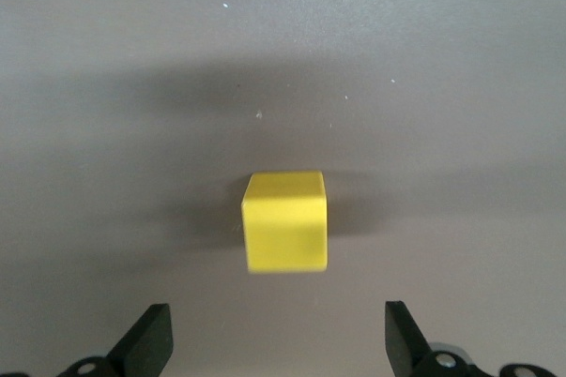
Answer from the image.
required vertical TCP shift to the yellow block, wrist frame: up: 0.04 metres
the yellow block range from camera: 0.21 metres
